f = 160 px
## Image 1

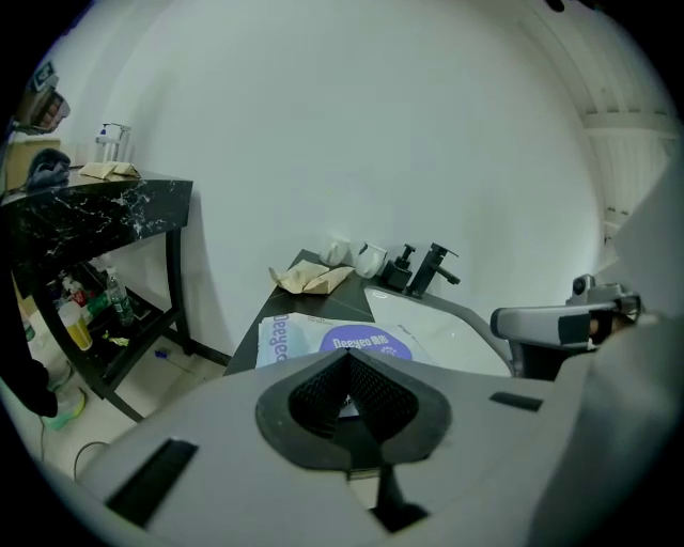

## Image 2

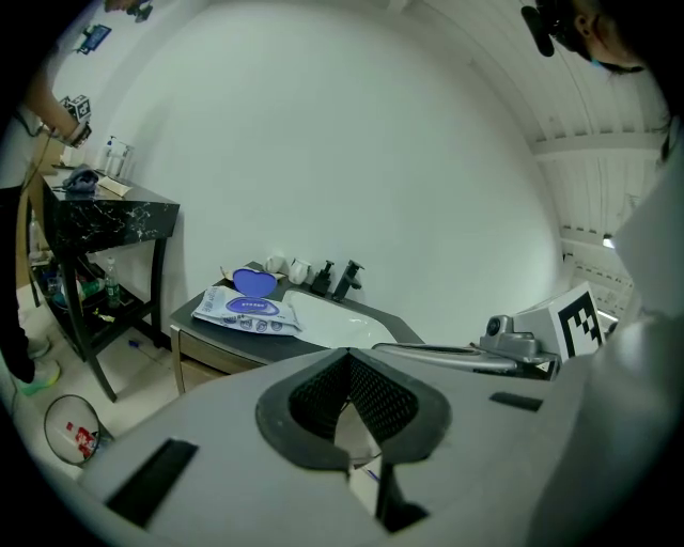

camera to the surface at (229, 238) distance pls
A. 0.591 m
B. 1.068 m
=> A. 0.591 m
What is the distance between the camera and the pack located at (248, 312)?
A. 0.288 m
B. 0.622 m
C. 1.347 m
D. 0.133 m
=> A. 0.288 m
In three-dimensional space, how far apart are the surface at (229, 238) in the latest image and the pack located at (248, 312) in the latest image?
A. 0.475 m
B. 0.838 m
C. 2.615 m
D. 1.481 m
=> A. 0.475 m
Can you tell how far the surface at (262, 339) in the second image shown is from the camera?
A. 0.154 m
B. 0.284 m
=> B. 0.284 m
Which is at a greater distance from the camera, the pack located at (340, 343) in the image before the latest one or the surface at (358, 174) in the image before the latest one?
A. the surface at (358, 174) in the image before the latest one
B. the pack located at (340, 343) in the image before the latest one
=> A. the surface at (358, 174) in the image before the latest one
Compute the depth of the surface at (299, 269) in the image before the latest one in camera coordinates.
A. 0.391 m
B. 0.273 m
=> B. 0.273 m
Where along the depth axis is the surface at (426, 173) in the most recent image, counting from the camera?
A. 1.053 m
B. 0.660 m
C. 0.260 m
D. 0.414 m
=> B. 0.660 m
